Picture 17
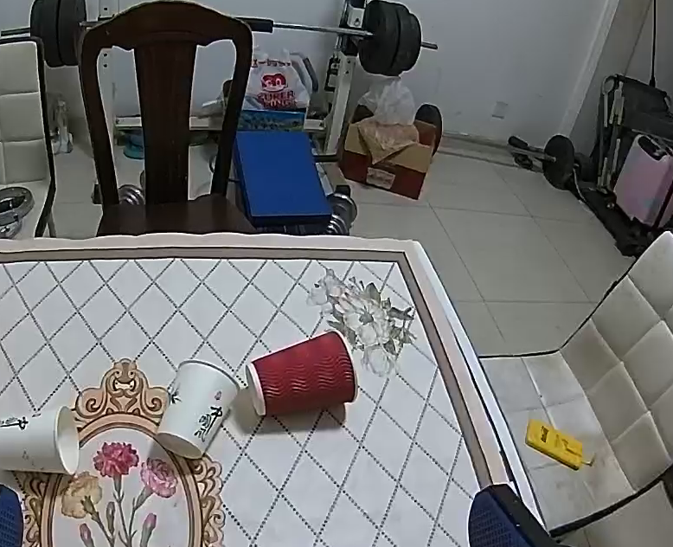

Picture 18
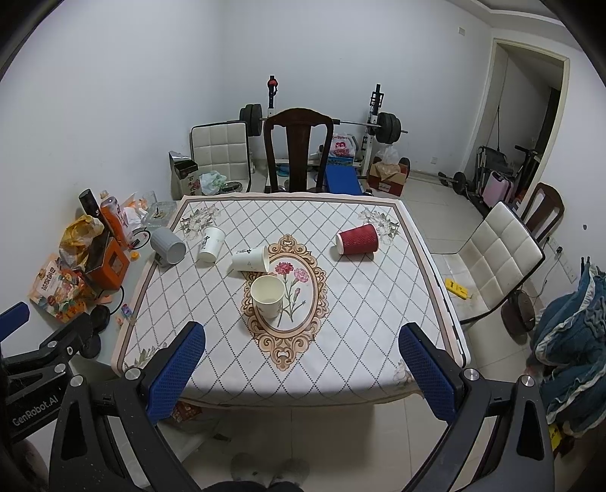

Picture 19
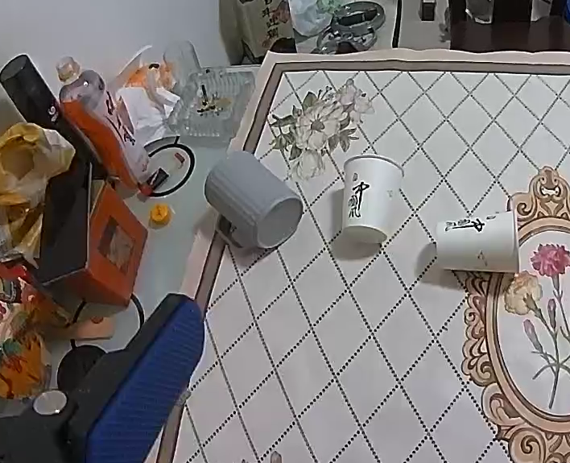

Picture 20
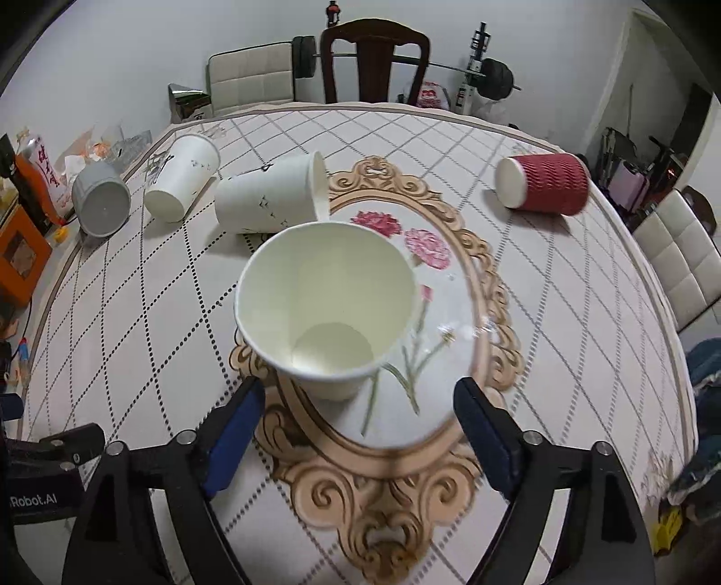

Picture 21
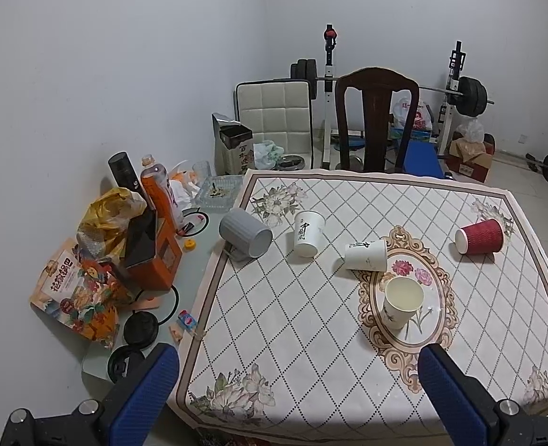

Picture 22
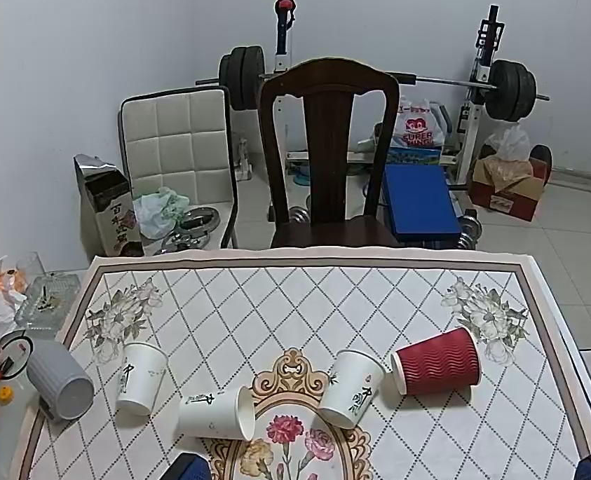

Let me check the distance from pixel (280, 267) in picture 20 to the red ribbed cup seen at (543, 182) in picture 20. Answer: 29.3 cm
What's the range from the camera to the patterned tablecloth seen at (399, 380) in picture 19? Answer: 50.4 cm
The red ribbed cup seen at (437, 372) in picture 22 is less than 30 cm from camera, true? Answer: No
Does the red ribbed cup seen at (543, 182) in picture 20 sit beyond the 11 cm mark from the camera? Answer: Yes
